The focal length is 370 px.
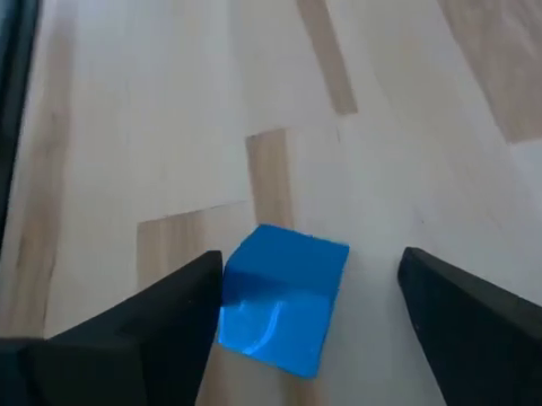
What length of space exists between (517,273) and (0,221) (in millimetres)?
166

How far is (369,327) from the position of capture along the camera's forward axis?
99mm

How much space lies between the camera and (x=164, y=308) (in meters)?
0.068

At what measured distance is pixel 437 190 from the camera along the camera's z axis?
0.109 meters

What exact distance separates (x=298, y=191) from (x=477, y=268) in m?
0.056

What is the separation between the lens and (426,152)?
113 mm

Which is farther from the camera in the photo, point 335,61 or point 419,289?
point 335,61

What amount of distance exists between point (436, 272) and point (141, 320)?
0.067 metres

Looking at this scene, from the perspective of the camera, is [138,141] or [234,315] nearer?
[234,315]

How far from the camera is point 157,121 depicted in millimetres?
133

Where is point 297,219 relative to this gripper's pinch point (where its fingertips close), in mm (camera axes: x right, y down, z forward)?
(-5, -14, 4)

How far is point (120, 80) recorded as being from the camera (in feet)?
0.468

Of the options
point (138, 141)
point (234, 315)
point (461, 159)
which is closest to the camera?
point (234, 315)

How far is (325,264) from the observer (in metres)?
0.093

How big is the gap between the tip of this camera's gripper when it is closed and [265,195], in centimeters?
2.7

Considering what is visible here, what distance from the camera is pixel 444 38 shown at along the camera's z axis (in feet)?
0.414

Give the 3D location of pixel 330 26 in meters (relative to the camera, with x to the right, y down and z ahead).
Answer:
(0.022, -0.066, 0.136)

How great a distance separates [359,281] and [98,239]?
85 millimetres

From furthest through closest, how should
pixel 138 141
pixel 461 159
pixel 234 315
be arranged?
pixel 138 141
pixel 461 159
pixel 234 315

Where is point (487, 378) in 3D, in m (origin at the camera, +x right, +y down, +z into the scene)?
(0.042, 0.034, 0.069)

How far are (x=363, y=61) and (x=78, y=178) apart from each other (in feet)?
0.358

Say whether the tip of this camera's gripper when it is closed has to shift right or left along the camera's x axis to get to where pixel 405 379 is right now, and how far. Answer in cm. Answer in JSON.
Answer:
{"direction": "right", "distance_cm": 2.2}

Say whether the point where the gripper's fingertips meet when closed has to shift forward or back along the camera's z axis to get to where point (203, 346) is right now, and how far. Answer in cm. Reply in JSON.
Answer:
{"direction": "back", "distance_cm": 2.1}

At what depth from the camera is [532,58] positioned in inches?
4.66

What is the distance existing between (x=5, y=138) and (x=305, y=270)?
5.04 inches

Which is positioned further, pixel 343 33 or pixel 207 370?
pixel 343 33

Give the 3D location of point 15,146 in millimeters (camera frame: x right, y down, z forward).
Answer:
(-97, -22, 140)
